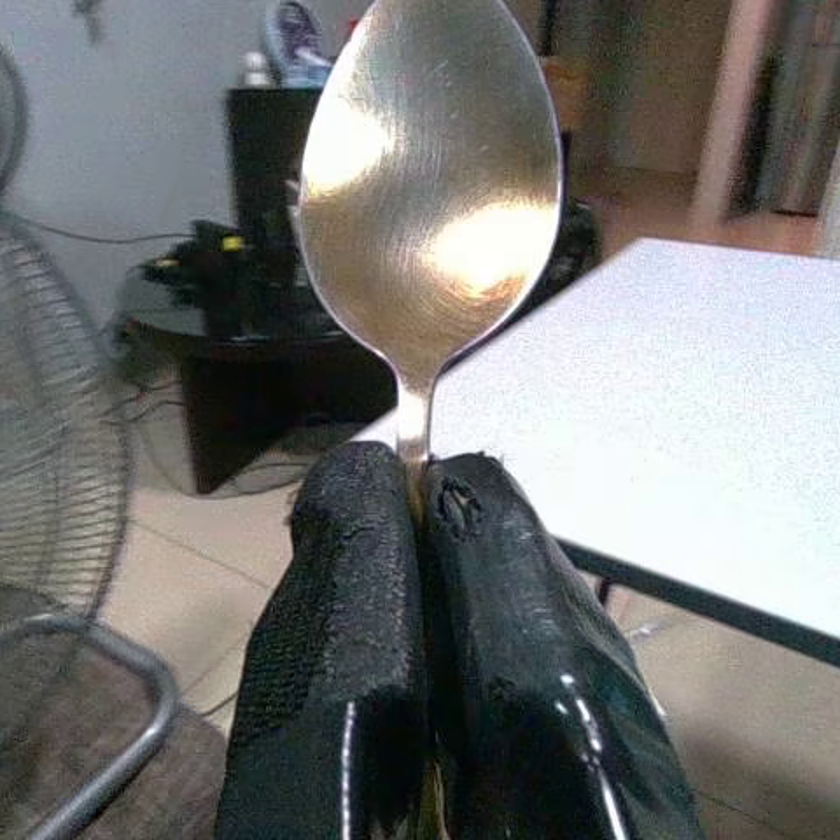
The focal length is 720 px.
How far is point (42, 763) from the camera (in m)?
0.541
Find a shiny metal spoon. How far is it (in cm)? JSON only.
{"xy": [429, 200], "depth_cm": 11.3}
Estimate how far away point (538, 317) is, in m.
0.657
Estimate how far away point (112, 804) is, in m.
0.524
